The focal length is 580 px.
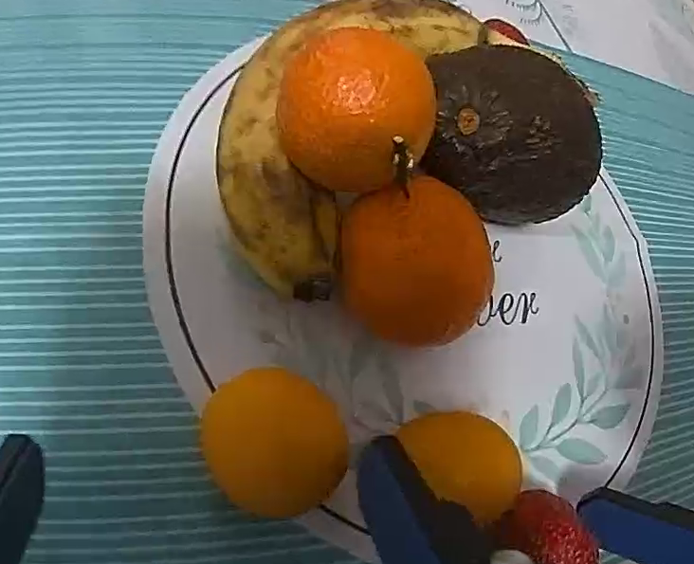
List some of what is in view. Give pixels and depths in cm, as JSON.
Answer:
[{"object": "banana", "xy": [274, 185], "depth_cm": 14.2}, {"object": "dark avocado", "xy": [515, 134], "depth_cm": 15.1}, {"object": "small orange", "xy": [274, 439], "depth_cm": 11.7}]

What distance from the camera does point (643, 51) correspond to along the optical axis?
1.061 feet

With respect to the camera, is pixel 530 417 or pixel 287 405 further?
pixel 530 417

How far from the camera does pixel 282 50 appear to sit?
16.3cm

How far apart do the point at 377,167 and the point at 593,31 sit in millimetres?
259

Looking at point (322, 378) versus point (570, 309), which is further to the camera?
point (570, 309)

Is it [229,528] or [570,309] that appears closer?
[229,528]

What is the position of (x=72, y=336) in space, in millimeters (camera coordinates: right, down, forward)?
(-69, 14, 137)

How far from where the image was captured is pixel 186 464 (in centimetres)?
13.5

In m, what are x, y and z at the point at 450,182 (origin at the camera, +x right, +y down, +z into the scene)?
(0.029, -0.027, 0.156)

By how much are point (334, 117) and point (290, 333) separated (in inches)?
2.50

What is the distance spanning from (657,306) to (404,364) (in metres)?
0.131

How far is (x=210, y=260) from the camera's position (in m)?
0.159

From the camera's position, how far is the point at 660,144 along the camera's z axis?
279 mm

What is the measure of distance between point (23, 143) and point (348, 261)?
0.339ft

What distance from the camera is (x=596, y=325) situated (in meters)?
0.205

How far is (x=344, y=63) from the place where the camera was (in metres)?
0.120

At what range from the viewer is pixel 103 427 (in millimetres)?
131
